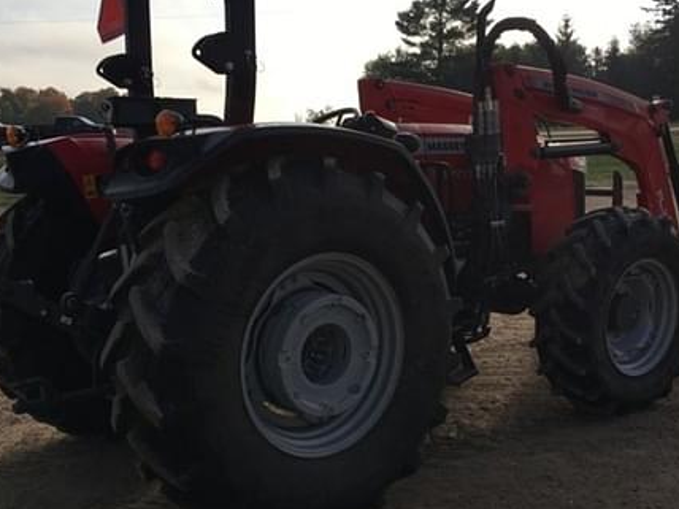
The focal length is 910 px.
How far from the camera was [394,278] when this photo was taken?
3.48m

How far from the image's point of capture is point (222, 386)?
3.02 metres

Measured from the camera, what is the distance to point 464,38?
5852 cm

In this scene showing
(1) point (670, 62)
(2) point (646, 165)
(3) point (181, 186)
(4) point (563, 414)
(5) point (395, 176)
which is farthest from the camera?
(1) point (670, 62)

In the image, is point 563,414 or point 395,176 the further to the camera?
point 563,414

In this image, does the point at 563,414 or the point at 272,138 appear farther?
the point at 563,414

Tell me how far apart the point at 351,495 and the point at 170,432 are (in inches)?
31.9

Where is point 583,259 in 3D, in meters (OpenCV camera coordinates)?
(1.23, 0.02, 4.60)

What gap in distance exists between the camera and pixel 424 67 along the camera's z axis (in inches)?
2199

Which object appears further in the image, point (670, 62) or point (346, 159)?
point (670, 62)

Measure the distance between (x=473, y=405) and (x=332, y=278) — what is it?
6.26 feet

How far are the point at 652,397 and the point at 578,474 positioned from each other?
106cm

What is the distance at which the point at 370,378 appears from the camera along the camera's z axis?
140 inches

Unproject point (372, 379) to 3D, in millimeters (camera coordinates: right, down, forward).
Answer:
(127, 490, 3566)

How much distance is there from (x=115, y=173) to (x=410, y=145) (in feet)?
4.43

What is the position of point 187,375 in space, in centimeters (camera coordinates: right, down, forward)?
(-49, 39, 294)

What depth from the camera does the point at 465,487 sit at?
3904mm

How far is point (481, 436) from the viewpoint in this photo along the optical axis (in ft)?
15.0

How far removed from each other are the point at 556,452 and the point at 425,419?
39.7 inches

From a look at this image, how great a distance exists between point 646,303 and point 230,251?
9.57 ft

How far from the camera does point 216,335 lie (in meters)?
3.00

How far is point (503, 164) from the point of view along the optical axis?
500 cm

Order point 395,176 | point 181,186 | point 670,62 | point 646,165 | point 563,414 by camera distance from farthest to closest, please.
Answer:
point 670,62 → point 646,165 → point 563,414 → point 395,176 → point 181,186
